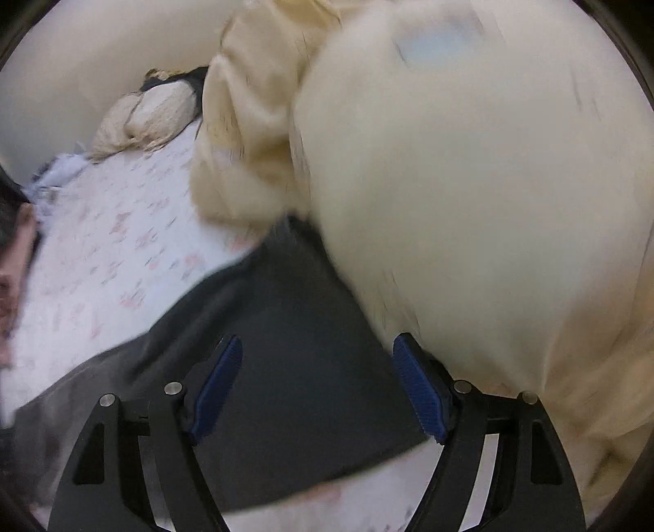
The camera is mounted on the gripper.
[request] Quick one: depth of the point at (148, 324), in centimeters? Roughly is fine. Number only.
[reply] 27
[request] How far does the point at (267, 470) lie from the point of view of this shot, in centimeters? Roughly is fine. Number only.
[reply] 17
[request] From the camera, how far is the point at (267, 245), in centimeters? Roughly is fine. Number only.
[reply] 28
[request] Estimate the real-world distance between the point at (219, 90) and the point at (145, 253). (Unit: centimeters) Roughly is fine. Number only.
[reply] 27
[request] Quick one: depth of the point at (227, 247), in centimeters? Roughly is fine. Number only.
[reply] 30
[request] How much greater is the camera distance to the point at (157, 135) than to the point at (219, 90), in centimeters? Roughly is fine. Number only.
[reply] 36
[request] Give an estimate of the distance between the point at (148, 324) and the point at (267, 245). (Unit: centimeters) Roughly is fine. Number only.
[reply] 19
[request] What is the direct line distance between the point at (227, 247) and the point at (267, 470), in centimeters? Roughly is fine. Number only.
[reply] 26
